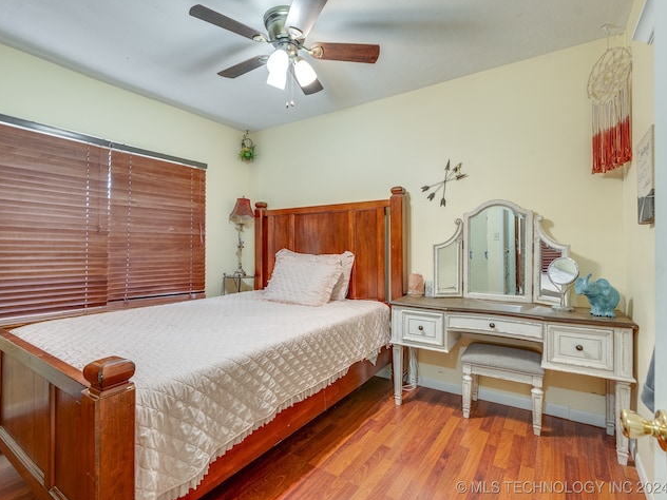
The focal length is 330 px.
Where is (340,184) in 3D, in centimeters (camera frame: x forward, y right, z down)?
(319, 7, -65)

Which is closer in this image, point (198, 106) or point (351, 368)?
point (351, 368)

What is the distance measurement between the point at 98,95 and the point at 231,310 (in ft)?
6.52

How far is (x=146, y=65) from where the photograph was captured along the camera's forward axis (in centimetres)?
237

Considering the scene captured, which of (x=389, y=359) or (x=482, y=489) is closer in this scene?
(x=482, y=489)

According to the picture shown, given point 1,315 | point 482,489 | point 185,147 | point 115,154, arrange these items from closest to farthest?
point 482,489, point 1,315, point 115,154, point 185,147

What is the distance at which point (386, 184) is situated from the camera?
2928 millimetres

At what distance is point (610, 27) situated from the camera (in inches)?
76.5

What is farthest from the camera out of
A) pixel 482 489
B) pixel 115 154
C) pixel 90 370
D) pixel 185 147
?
pixel 185 147

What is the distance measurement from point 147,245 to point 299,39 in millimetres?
2112

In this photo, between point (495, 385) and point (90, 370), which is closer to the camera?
point (90, 370)

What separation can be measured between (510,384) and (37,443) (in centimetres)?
273

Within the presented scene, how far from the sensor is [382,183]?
9.68ft

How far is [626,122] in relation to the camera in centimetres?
179

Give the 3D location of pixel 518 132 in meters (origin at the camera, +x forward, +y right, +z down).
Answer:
(2.36, 1.35, -0.86)

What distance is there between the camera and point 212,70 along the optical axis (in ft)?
8.03

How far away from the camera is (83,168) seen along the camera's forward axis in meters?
2.47

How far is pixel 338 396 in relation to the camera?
2142 millimetres

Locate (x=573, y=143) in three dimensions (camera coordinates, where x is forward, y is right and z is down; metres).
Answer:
(2.18, 1.61, -0.71)

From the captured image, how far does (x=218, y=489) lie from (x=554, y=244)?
95.4 inches

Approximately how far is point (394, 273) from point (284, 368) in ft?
4.53

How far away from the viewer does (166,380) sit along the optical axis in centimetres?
116

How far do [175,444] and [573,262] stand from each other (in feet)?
7.60
